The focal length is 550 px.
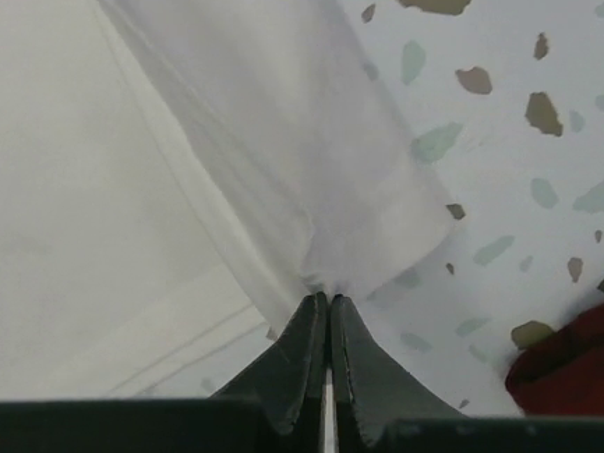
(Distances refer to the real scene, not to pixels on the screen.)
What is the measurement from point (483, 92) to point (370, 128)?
43 mm

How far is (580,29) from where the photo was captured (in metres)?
0.188

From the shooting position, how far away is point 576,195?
0.206 metres

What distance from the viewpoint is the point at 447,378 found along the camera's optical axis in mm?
229

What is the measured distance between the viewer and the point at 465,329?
0.222m

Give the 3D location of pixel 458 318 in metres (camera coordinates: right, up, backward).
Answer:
(0.064, -0.038, -0.221)

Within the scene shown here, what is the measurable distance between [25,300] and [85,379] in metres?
0.040

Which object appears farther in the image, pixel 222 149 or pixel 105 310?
pixel 105 310

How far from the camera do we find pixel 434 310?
0.219 m

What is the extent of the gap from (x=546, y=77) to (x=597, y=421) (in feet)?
0.613

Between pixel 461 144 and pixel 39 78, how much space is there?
5.82 inches

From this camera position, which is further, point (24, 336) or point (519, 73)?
point (24, 336)

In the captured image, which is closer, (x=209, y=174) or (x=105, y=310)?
(x=209, y=174)

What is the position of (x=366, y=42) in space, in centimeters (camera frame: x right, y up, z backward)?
(2.2, 6.3, -18.8)

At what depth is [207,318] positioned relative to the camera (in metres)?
0.218

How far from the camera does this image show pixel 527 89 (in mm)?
194

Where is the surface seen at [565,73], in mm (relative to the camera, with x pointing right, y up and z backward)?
(95, 55, -192)

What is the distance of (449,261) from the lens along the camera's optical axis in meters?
0.213

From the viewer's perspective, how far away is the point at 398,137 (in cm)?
19.5

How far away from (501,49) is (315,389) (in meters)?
0.151

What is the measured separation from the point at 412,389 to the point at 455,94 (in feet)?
0.446
